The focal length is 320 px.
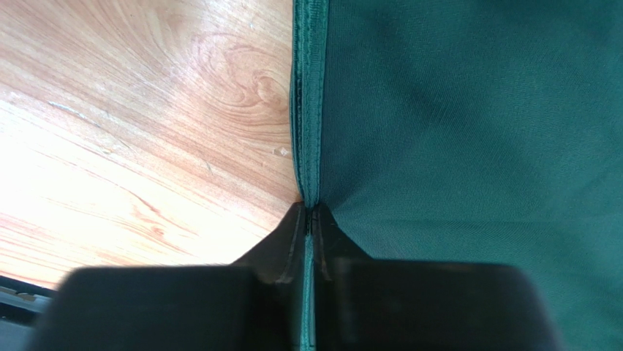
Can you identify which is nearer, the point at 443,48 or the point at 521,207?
the point at 443,48

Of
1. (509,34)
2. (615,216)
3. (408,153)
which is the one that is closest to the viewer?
(509,34)

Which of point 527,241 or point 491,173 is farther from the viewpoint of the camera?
point 527,241

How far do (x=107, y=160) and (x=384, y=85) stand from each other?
0.120m

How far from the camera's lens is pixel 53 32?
0.108 meters

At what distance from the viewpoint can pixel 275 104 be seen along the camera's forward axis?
4.89 inches

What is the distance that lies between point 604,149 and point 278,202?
14.9 cm

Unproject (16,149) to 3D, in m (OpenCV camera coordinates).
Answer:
(-0.122, -0.010, 0.131)

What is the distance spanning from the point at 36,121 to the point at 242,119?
8.2cm

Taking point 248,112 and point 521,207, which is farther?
point 521,207

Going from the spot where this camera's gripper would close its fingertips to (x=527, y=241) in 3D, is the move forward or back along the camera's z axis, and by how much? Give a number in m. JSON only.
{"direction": "forward", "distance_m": 0.018}

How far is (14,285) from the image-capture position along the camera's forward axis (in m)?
0.180

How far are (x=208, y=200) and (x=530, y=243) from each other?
170 mm

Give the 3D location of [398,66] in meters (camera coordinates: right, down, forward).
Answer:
(0.034, -0.040, 0.118)

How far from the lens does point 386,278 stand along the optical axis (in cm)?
3.3

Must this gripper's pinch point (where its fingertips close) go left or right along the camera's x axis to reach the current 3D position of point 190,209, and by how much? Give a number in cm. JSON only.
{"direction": "left", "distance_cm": 5.5}

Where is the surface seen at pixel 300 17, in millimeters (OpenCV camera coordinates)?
(-2, -54, 108)

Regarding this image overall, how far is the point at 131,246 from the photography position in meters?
0.162

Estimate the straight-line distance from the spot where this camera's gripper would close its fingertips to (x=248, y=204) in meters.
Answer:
0.028

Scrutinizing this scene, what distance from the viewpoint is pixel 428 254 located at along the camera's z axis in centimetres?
16.8

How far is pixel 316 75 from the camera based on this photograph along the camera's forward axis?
4.77 inches

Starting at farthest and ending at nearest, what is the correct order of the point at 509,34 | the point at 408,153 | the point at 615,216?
the point at 615,216
the point at 408,153
the point at 509,34

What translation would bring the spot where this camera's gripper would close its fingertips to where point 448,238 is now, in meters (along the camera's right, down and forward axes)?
(0.074, 0.016, 0.014)

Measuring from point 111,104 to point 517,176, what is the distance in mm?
178

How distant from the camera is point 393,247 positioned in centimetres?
16.6

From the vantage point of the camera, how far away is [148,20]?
0.107m

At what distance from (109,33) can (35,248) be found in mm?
125
